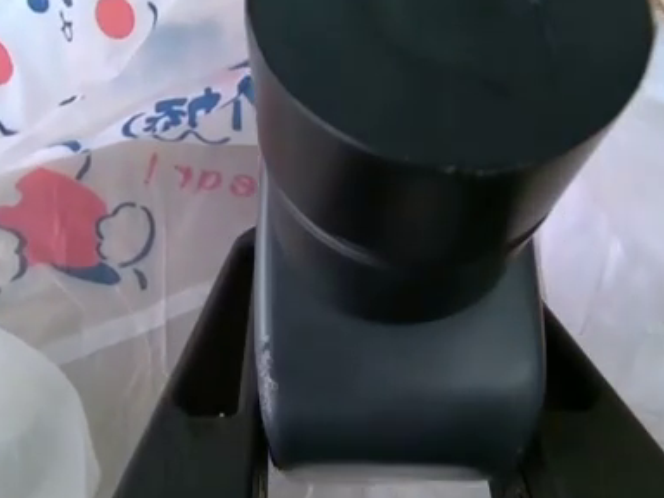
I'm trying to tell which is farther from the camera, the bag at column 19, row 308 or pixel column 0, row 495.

bag at column 19, row 308

